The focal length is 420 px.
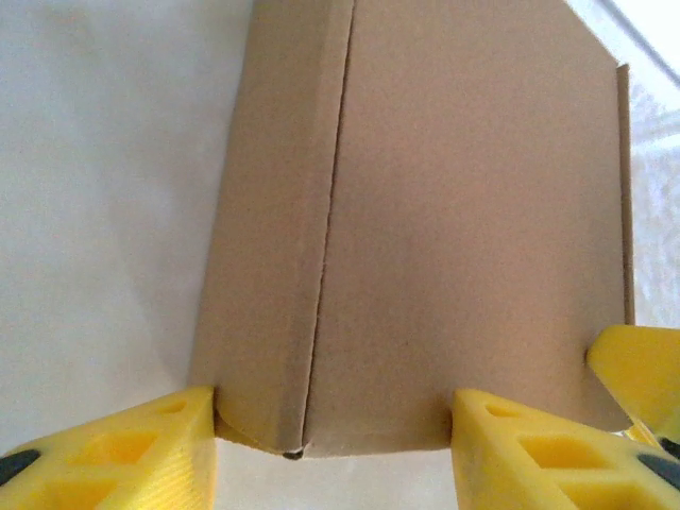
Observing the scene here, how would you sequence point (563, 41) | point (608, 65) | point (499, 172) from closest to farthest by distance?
point (499, 172) < point (563, 41) < point (608, 65)

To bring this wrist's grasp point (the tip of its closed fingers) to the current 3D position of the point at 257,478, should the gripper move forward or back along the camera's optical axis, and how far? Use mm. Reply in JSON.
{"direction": "forward", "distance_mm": 24}

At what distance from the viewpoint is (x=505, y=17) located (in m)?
0.12

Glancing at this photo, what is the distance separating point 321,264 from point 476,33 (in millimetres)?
85

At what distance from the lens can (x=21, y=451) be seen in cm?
6.4

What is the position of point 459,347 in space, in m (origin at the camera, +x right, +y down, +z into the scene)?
(0.029, 0.021, 0.097)

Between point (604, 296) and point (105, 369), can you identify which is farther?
point (604, 296)

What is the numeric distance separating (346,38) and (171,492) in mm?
89

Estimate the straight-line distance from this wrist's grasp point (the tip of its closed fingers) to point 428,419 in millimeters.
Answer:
20

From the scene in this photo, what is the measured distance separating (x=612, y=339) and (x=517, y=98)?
0.08 m

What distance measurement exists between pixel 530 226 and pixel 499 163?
2.2 cm

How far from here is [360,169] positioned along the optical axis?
0.276 ft

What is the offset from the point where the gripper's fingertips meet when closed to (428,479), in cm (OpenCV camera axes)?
(3.6, 5.0, 6.4)

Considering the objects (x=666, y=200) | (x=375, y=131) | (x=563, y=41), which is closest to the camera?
(x=375, y=131)

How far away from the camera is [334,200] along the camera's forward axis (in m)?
0.08

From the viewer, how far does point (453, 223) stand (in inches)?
4.02

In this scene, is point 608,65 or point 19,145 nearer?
point 19,145

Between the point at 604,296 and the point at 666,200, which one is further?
the point at 666,200

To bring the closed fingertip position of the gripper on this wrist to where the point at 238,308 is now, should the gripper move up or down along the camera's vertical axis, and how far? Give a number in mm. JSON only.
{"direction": "up", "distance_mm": 24}

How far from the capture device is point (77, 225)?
0.10 metres

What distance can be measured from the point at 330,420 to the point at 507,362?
0.189 ft

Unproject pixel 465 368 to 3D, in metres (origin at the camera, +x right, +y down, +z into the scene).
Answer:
(0.031, 0.025, 0.097)

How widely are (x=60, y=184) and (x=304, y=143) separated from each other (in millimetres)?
60

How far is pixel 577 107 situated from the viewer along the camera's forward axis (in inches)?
5.87

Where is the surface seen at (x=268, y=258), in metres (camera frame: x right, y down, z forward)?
(-0.012, 0.000, 0.080)

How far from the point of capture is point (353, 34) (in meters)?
0.09

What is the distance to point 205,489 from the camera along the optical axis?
81mm
